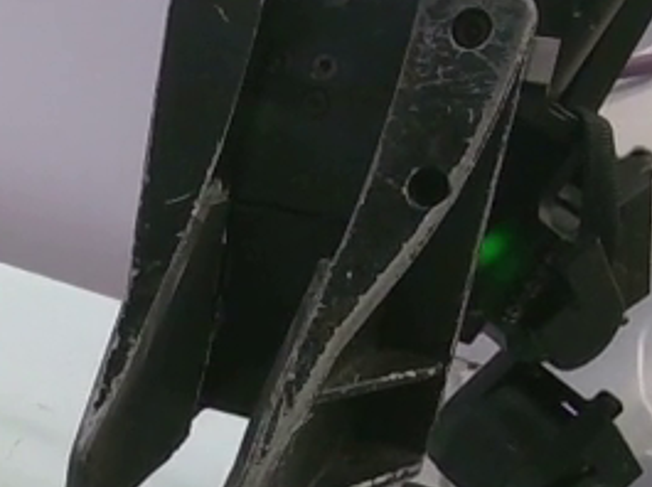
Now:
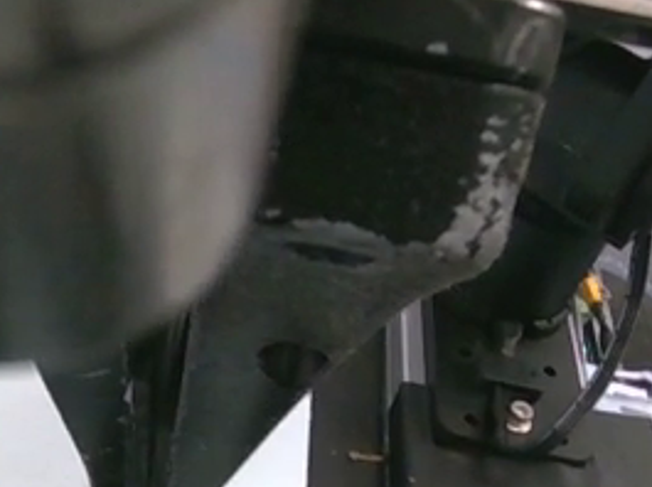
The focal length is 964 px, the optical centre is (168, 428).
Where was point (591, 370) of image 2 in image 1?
out of view
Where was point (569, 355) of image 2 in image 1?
out of view
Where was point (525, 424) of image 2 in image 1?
out of view
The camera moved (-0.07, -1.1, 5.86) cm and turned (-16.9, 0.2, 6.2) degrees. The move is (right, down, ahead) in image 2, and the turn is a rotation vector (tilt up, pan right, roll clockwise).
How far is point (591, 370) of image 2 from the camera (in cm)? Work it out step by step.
Match in image 1: out of view, so can't triangulate
Depth ≈ 44.9 cm
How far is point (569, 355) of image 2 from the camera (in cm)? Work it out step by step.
Match in image 1: out of view, so can't triangulate
Depth ≈ 44.6 cm
